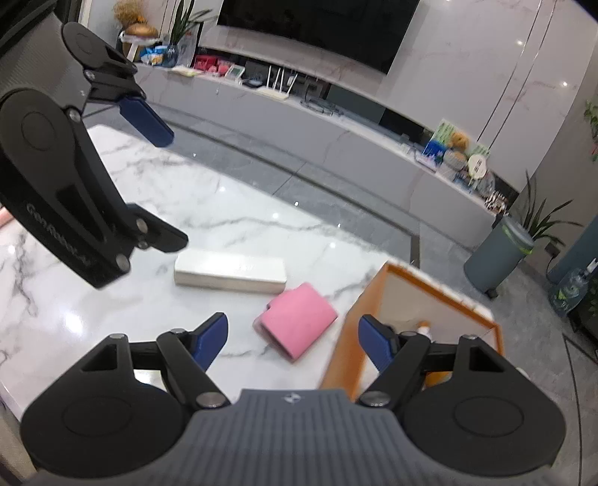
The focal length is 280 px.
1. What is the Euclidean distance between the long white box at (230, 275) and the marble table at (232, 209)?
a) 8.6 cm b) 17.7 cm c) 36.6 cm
b)
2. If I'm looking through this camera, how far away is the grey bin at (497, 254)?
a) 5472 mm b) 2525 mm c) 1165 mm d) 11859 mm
c)
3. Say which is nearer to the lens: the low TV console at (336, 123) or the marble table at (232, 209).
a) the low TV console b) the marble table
b)
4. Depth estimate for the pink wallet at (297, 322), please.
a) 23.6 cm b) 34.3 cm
b)
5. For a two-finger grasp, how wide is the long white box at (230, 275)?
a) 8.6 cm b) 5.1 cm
b)
